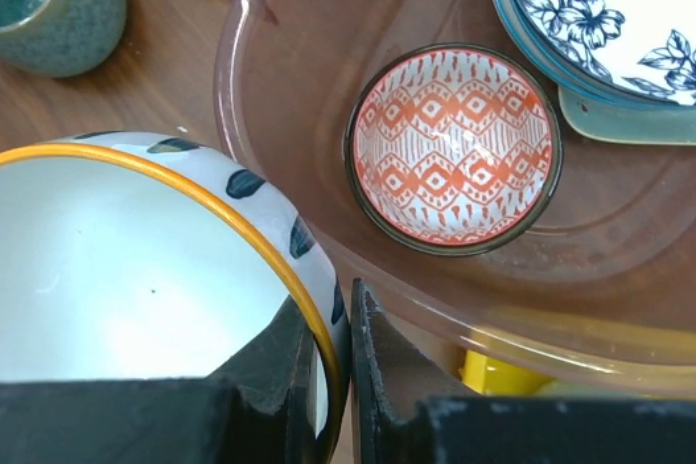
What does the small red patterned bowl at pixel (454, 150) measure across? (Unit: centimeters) Just about 12.7 centimeters.
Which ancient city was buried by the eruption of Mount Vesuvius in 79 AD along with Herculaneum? The city of Pompeii was buried by that eruption.
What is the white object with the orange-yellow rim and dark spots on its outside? It appears to be a bowl or a similar open vessel held at the gripper.
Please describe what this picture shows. The picture shows a dark gripper at a white vessel with an orange-yellow rim, beside a large transparent container holding a small patterned bowl and some blue-edged dishes, all above a brown wood-like surface.
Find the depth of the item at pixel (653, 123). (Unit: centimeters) I'd estimate 32.8 centimeters.
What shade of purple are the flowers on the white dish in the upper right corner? The flowers on that dish are not purple; they are dark blue.
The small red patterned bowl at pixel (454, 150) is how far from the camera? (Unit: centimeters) 35.5 centimeters.
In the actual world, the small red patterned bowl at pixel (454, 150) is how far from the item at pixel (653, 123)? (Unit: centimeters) About 12.5 centimeters.
